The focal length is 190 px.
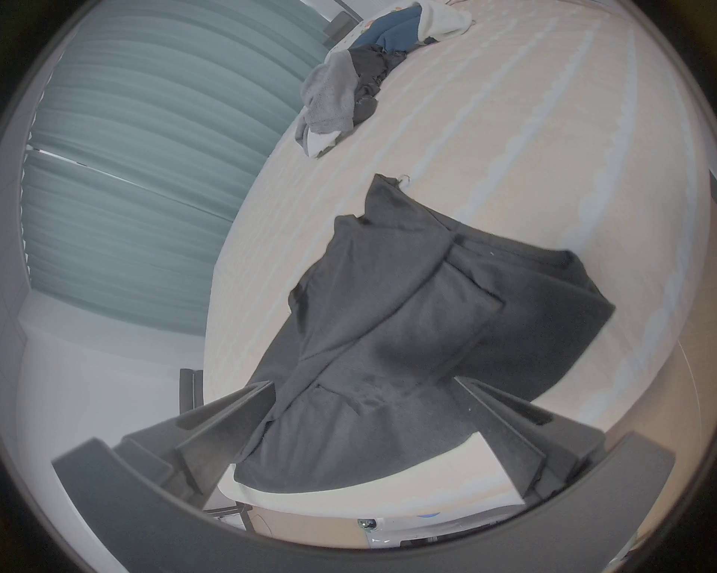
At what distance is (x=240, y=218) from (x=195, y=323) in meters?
1.875

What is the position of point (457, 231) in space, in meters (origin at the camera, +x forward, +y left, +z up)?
(0.134, -0.075, 0.042)

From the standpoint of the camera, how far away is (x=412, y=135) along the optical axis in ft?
0.634

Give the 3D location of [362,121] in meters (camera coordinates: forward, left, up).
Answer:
(0.285, -0.008, 0.298)

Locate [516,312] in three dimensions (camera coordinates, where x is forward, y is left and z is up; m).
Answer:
(0.088, -0.087, -0.014)

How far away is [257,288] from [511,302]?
43.4 cm

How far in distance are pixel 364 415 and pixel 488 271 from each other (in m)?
0.136

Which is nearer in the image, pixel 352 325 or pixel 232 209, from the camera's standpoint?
pixel 352 325

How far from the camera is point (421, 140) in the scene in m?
0.182

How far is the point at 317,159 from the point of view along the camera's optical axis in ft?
1.191

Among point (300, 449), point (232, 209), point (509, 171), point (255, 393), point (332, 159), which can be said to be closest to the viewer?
point (255, 393)

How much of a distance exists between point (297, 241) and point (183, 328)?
267.8 cm

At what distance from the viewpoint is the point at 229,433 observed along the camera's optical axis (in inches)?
2.07

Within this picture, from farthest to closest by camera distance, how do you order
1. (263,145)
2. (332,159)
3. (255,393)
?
(263,145), (332,159), (255,393)

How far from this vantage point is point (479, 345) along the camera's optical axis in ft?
0.321

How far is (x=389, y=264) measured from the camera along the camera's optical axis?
0.164 metres

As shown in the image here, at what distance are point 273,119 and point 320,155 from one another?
4.082 ft

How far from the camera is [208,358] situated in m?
0.722

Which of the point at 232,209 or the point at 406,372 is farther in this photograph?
the point at 232,209

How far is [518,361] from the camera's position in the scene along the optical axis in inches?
3.20

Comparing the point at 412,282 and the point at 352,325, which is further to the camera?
the point at 352,325

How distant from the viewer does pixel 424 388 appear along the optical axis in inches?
4.41

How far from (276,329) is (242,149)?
1.493m
